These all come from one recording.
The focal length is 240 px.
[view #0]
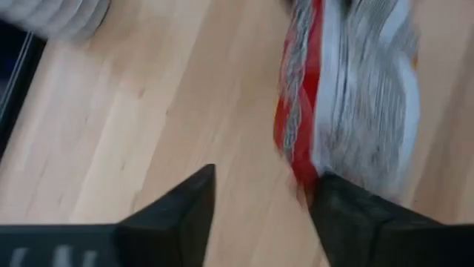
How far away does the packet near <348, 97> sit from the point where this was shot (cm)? 11.1 centimeters
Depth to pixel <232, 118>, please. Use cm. 23.4 centimeters
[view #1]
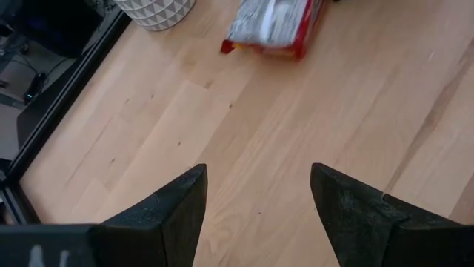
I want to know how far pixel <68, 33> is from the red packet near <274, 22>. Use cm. 242.9 centimeters
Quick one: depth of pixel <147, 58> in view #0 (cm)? 29.5 centimeters
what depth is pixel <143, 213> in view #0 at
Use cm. 6.4 centimeters
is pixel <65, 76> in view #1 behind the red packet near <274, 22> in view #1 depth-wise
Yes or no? yes
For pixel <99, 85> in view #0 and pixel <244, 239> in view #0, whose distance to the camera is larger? pixel <99, 85> in view #0
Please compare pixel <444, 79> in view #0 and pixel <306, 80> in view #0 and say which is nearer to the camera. pixel <306, 80> in view #0
